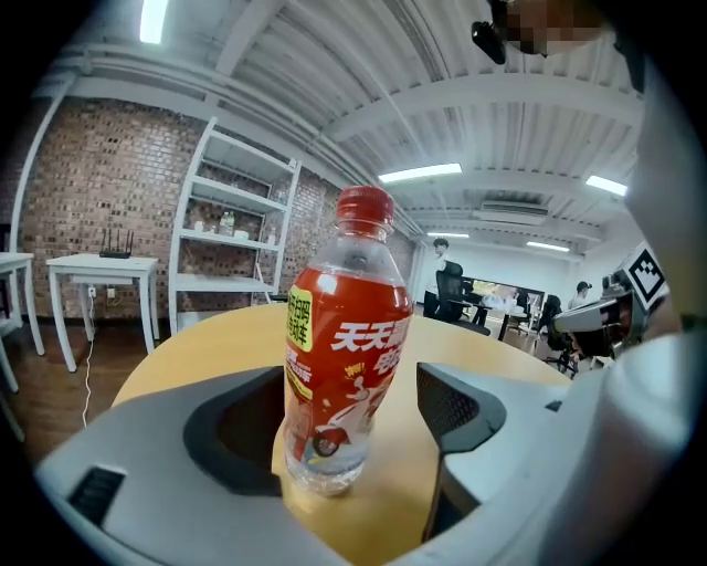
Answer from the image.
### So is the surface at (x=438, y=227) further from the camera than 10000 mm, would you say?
no

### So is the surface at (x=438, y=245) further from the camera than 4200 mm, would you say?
no

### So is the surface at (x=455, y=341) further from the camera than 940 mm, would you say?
no

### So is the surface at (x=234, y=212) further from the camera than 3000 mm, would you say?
no

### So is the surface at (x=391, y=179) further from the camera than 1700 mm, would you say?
yes

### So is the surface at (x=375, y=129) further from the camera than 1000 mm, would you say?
yes

